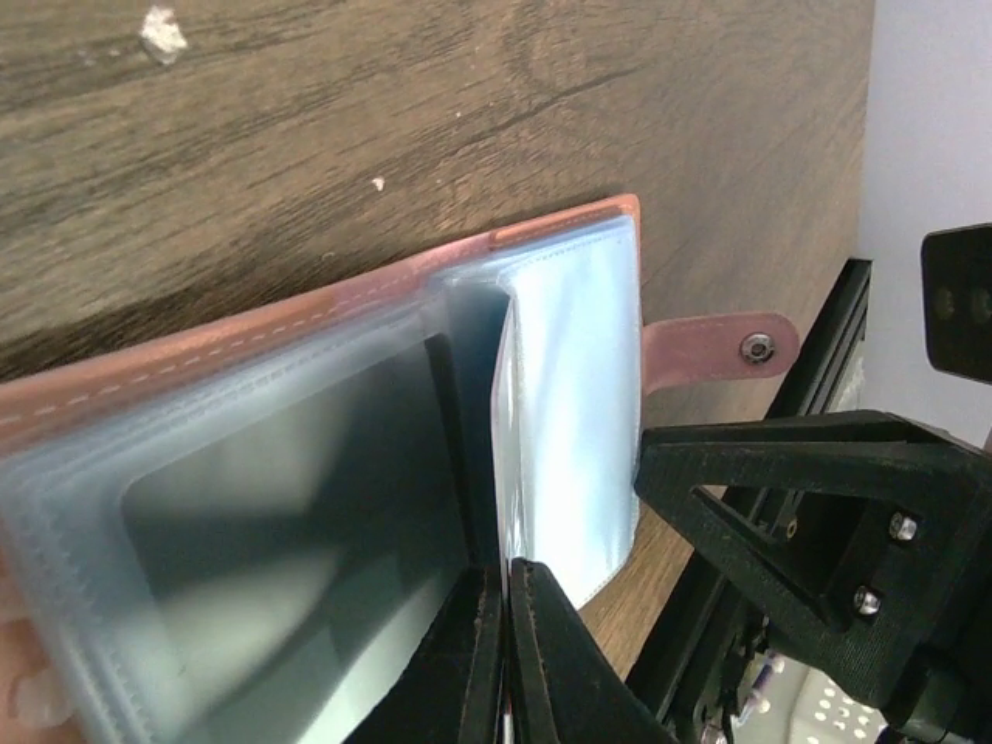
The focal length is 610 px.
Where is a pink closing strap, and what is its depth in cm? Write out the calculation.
Position in the image: (687, 349)
Edges: (714, 316), (723, 378)
Size in the image = √((723 − 714)² + (378 − 316)²) = 63 px
True size ≈ 1.7 cm
Depth = focal length × true size / size in the image = 610 × 1.7 / 63 = 16.5 cm
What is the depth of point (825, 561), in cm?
17.1
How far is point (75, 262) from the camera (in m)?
0.07
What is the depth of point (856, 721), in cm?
52.7
